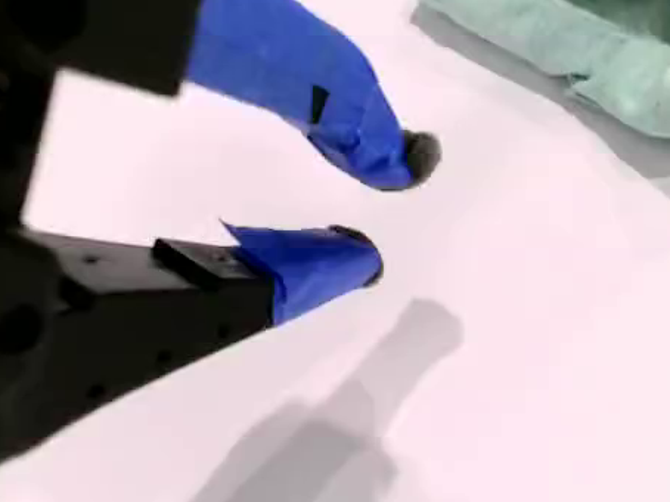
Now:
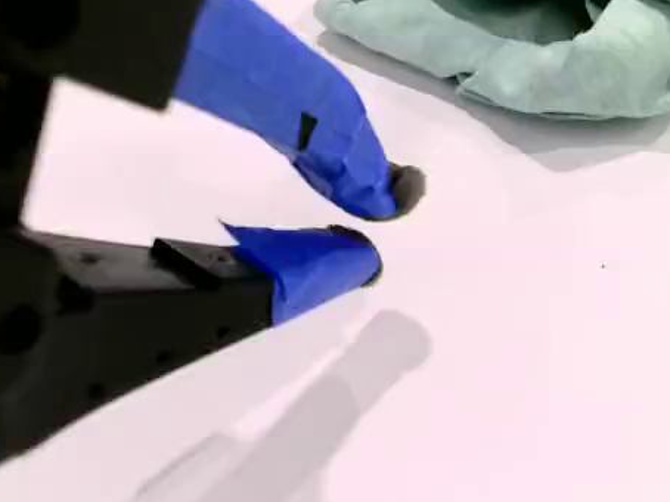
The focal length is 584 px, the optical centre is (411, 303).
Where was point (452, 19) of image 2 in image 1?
[565, 8]
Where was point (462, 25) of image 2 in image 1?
[577, 16]
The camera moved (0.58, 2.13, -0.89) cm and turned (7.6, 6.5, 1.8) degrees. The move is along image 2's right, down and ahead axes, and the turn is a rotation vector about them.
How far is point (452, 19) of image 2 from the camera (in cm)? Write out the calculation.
Match in image 1: (565, 8)
Lens distortion: small
Without the rotation = (565, 8) rotated by (-7.6, -6.5, -1.8) degrees = (482, 101)
Disparity in y = 101 - 19 = 82 px
Pixels from centre = 101 - 303 = -202 px
Depth = (focal length * move down - pixels from centre * move ahead) / disparity = (584 * 2.13 - (-202) * (-0.89)) / 82 = (1243.92 - 179.78) / 82 = 1064.14 / 82 = 13.0 cm
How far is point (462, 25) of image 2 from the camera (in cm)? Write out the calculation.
Match in image 1: (577, 16)
Lens distortion: small
Without the rotation = (577, 16) rotated by (-7.6, -6.5, -1.8) degrees = (493, 109)
Disparity in y = 109 - 25 = 84 px
Pixels from centre = 109 - 303 = -194 px
Depth = (focal length * move down - pixels from centre * move ahead) / disparity = (584 * 2.13 - (-194) * (-0.89)) / 84 = (1243.92 - 172.66) / 84 = 1071.26 / 84 = 12.8 cm
